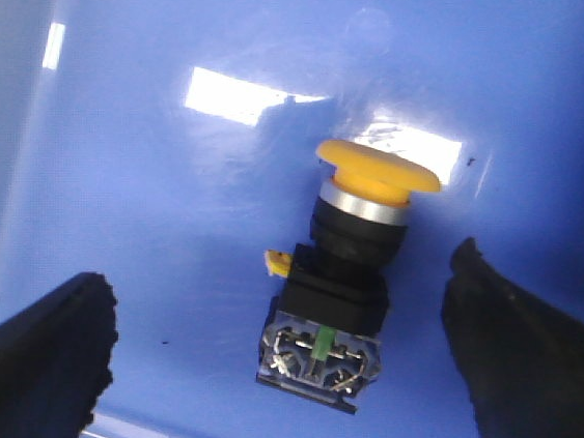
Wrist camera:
distance the spot at pixel (359, 123) to the spot at pixel (121, 226) (m): 0.094
camera-to-spot at pixel (121, 226) distance (m): 0.187
3D distance between the spot at pixel (512, 86) and the spot at pixel (267, 149) (m): 0.084
